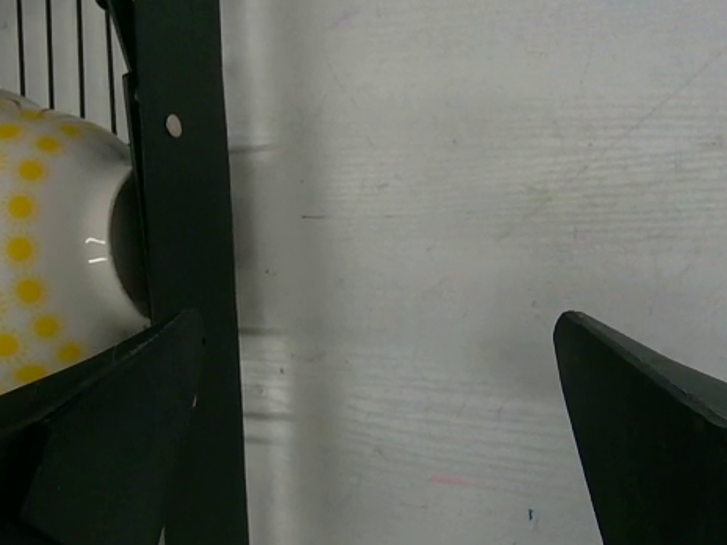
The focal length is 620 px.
In a straight line, how far is the cream dotted bowl near column 3, row 196 from the fingertips in millimeters? Answer in JSON.
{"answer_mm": 114}

